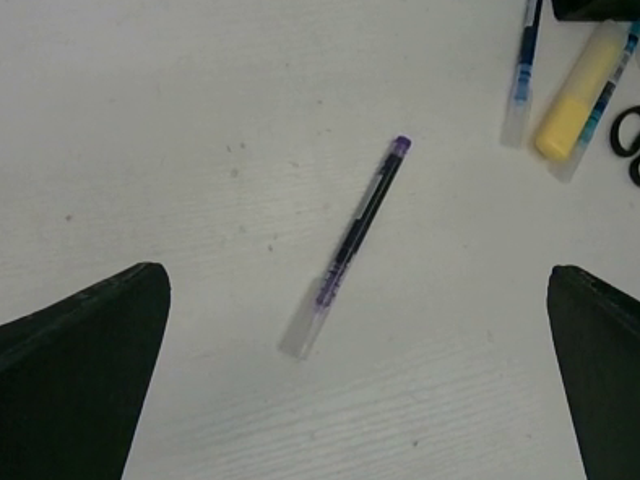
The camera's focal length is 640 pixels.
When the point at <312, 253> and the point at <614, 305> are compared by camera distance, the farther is the point at <312, 253>.
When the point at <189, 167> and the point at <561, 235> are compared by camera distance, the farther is the point at <561, 235>.
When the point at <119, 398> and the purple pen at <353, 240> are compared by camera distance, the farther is the purple pen at <353, 240>.
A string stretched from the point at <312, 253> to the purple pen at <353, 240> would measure 24 mm.
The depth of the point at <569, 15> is 407 mm.
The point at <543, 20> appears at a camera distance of 413 mm.
